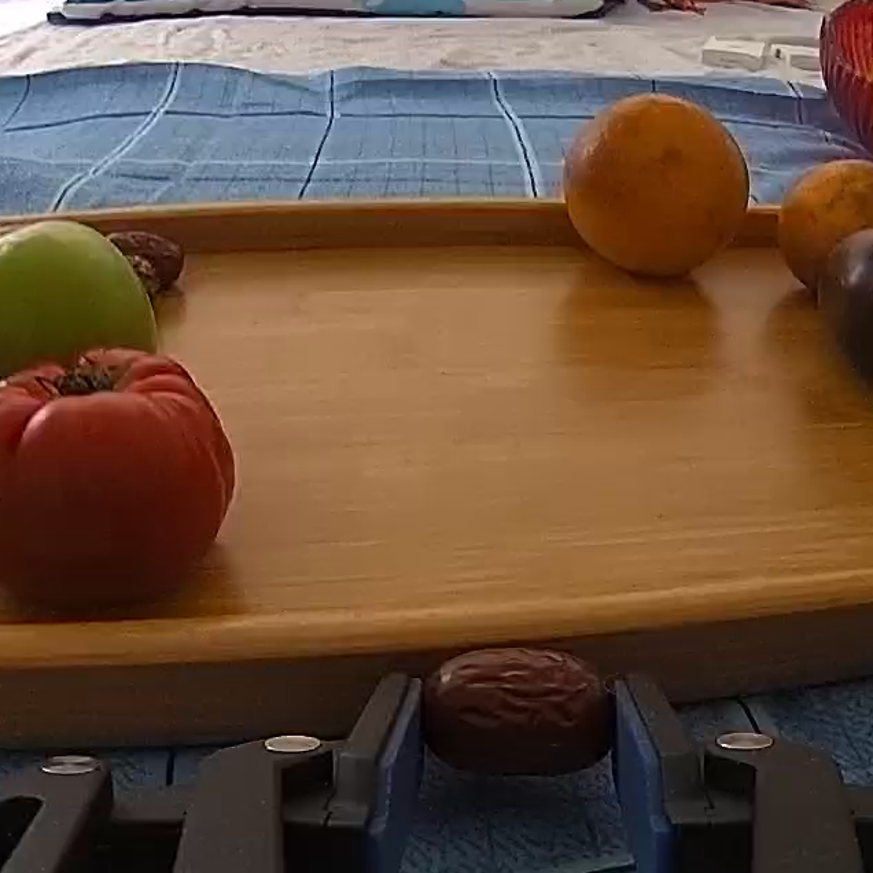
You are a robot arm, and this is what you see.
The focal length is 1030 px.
Imagine showing someone this image flipped left-to-right; which object would they see farther right, the smaller orange at pixel [844, 195] or the round green apple at pixel [51, 288]? -> The round green apple.
With columns numbered from the left edge, is the column shift that would bring the large orange at pixel [654, 170] to the centre positive or negative? -> Negative.
Would the round green apple at pixel [51, 288] lead if the round green apple at pixel [51, 288] and the smaller orange at pixel [844, 195] got reeled in toward the camera together? -> Yes.
If air were blown at the smaller orange at pixel [844, 195] from the outside inward toward the photo's middle, which way would the smaller orange at pixel [844, 195] be pushed, left or right? -> Left.
If the gripper drifted off the round green apple at pixel [51, 288] and ended up over the large orange at pixel [654, 170], which way did it drift, right or left? -> Right.
